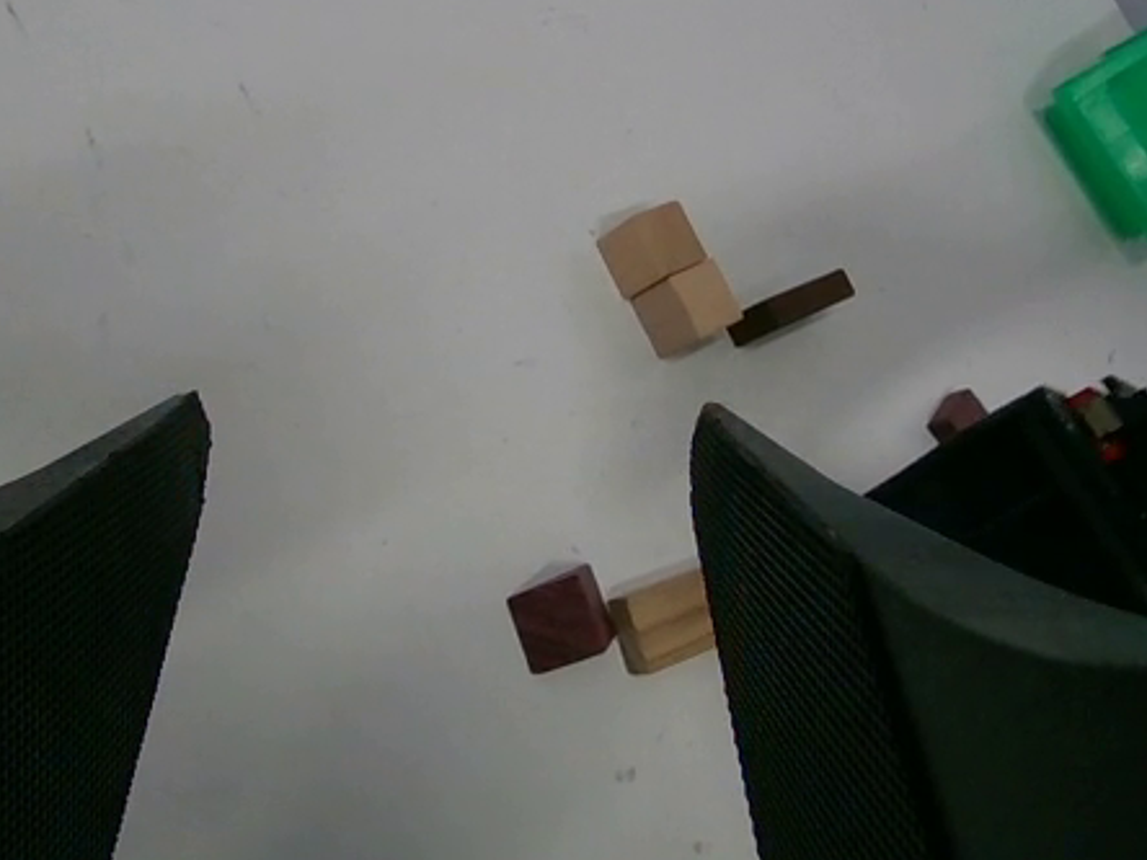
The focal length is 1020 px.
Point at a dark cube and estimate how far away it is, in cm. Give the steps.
Position in the image: (559, 618)
Edges: (544, 579), (579, 663)
Apparent size = √((579 − 544)² + (663 − 579)²) = 91 px
Actual size ≈ 3.2 cm
Distance = focal length × actual size / apparent size = 1020 × 3.2 / 91 = 35.9 cm
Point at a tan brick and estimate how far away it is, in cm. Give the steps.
Position in the image: (662, 618)
Edges: (651, 584), (677, 662)
Apparent size = √((677 − 651)² + (662 − 584)²) = 82 px
Actual size ≈ 3.1 cm
Distance = focal length × actual size / apparent size = 1020 × 3.1 / 82 = 38.6 cm
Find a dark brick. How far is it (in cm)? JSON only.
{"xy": [791, 308], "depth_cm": 45.9}
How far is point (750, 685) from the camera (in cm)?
11.5
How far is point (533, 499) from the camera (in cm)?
39.7
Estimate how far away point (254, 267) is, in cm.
37.6
